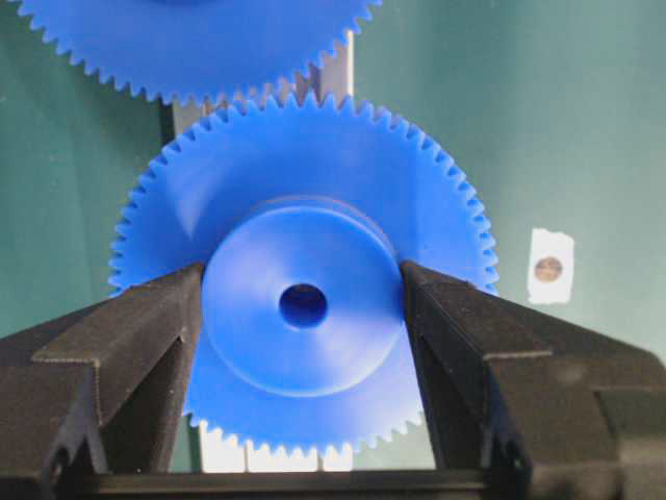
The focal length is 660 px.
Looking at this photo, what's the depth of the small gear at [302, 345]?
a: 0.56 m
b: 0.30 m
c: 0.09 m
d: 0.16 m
d
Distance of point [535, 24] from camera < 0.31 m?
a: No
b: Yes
b
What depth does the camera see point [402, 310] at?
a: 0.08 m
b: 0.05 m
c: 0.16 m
c
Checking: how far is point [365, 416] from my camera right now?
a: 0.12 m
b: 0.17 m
b
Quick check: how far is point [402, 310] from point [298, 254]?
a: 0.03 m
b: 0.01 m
a
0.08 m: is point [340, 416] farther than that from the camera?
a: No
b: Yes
b
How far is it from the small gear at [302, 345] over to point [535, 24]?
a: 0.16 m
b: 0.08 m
a
